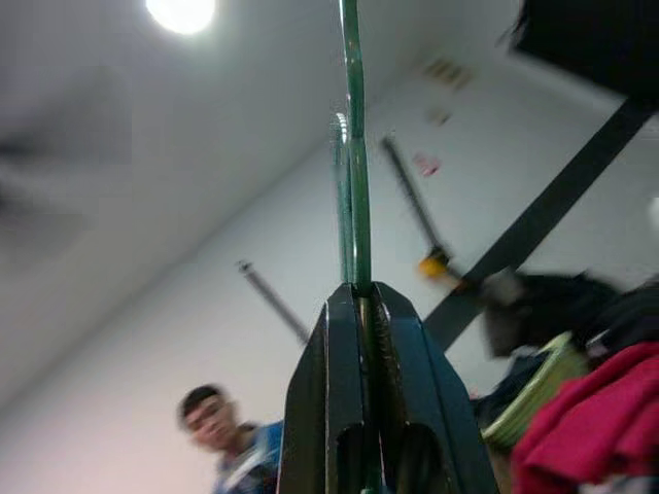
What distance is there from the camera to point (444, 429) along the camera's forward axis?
0.065 metres

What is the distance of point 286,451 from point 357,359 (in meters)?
0.019

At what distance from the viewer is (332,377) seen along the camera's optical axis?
7.1 centimetres

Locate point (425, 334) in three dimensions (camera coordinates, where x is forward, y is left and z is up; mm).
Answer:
(80, -18, -18)

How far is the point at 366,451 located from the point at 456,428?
1.5cm

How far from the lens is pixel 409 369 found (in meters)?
0.072

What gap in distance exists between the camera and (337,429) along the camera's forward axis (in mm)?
65

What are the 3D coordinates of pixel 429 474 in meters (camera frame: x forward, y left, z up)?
(0.064, -0.016, -0.036)

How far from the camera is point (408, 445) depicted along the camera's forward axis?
0.211ft

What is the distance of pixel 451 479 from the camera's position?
6.2cm

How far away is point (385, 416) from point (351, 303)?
0.025 meters

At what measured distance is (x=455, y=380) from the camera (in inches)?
2.89

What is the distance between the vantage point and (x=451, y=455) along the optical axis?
0.208 ft

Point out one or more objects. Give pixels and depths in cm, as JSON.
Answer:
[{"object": "rod", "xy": [352, 154], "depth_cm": 10.5}]
